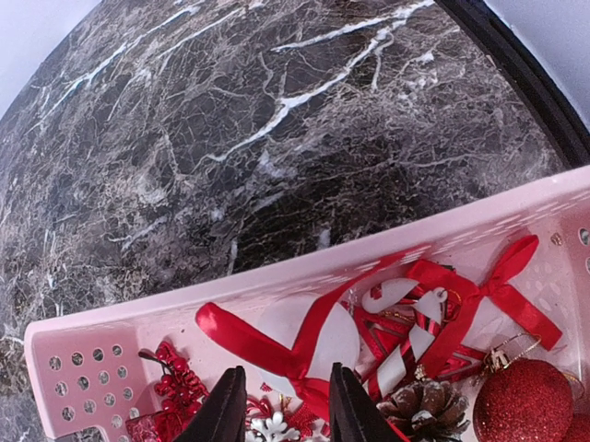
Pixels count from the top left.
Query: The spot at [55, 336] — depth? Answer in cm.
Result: 13.2 cm
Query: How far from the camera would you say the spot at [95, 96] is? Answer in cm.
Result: 25.0 cm
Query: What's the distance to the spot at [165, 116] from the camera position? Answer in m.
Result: 0.213 m
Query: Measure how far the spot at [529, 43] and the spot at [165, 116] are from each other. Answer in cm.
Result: 26.8 cm
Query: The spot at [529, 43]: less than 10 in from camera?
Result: yes
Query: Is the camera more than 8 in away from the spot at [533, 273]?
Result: no
